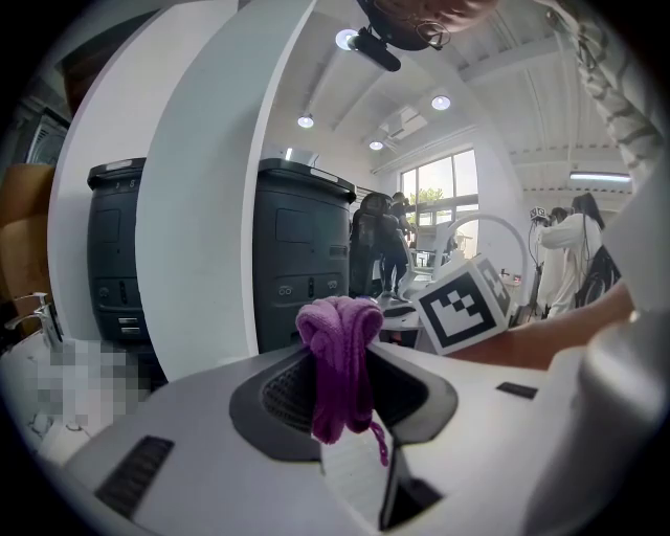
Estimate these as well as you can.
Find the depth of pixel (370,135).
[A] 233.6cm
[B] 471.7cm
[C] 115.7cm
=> B
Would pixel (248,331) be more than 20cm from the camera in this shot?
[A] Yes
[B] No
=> A
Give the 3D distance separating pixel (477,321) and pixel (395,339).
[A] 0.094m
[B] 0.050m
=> A
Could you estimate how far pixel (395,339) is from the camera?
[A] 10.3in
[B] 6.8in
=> B
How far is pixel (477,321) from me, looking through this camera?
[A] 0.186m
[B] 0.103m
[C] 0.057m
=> B
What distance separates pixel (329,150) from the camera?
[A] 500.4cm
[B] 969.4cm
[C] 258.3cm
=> A
